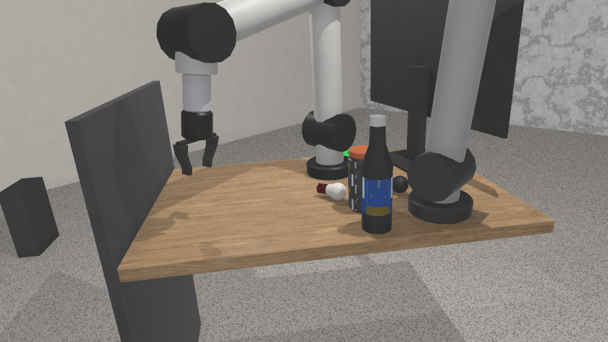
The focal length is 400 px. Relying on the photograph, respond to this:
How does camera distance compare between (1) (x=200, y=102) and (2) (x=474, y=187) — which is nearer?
(1) (x=200, y=102)

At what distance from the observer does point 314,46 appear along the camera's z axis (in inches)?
39.43

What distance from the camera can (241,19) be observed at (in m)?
0.765

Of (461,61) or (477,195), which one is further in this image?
(477,195)

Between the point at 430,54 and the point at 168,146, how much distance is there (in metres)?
0.798

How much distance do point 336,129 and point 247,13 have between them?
1.257 feet

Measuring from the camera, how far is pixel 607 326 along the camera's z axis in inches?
52.72

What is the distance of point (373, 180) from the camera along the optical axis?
2.449ft

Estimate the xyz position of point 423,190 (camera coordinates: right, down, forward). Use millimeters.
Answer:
(246, 40, 817)

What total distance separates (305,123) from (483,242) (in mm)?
1266

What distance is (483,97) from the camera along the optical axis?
2.950 feet

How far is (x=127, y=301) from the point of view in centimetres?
74.8

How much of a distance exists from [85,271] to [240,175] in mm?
1167

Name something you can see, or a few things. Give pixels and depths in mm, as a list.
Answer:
- monitor (417,60): 1110 mm
- bottle (377,180): 745 mm
- bulb (332,190): 933 mm
- ball (400,184): 947 mm

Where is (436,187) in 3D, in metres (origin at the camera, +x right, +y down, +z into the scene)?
(0.266, 0.032, 0.793)

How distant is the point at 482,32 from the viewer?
2.269 feet

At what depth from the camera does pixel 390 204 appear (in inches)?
30.36

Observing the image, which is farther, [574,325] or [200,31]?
[574,325]
